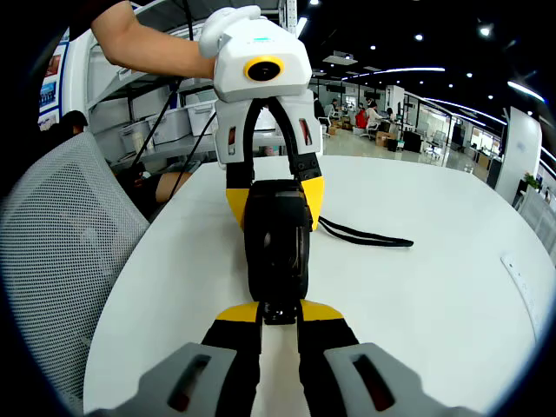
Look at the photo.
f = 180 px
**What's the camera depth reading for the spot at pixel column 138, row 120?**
96.1 cm.

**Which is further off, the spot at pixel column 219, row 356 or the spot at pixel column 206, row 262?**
The spot at pixel column 206, row 262.

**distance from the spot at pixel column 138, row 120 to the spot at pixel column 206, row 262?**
151.5 cm.

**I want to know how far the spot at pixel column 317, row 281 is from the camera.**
15.9 cm.

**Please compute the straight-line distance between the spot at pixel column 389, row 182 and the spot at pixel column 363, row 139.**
472.2 cm.

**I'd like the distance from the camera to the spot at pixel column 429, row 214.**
24.5 cm.

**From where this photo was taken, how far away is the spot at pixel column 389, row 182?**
34.5 cm.

